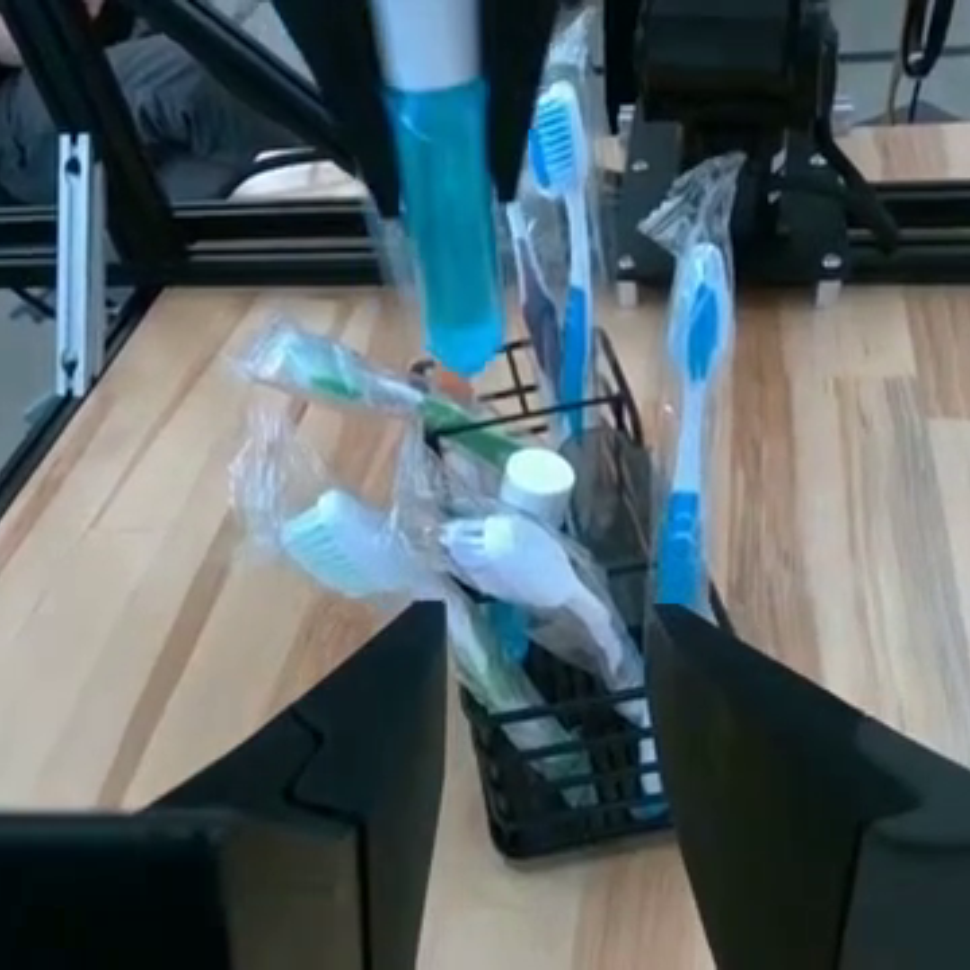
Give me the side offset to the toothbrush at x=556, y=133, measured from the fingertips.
Right: 17 mm
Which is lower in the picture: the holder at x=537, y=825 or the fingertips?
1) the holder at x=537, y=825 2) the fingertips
1
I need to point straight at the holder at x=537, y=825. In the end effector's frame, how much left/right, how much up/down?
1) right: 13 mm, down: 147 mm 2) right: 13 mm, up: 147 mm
1
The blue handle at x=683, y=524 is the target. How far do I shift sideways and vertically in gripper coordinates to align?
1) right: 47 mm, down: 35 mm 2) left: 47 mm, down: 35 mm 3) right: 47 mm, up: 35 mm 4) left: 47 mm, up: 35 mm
1
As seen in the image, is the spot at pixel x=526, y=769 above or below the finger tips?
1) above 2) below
2
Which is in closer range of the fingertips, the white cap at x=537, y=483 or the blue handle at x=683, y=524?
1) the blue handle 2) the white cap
1
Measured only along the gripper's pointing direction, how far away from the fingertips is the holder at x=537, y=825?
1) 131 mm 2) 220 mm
1
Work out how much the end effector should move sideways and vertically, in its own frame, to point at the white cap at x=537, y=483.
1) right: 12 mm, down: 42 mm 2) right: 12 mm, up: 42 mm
1
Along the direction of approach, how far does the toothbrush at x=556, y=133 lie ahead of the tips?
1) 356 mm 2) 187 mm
2
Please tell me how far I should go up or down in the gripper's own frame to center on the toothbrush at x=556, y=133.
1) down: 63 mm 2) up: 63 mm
2
